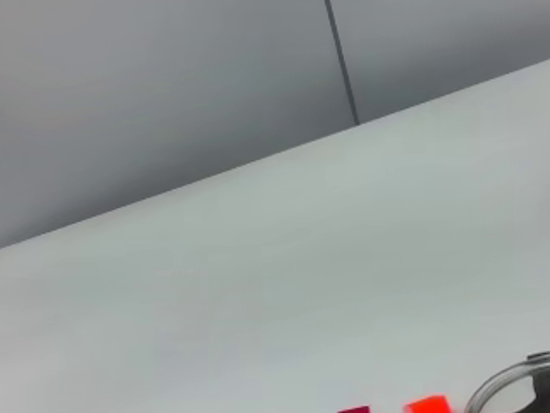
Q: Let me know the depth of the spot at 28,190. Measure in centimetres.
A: Around 78.6 centimetres
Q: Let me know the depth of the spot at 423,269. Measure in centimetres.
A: Around 58.8 centimetres
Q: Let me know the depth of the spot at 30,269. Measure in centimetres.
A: Around 73.4 centimetres
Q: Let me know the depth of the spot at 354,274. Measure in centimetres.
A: Around 60.4 centimetres
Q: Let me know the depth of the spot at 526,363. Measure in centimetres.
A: Around 42.6 centimetres
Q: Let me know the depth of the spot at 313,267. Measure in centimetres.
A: Around 62.5 centimetres
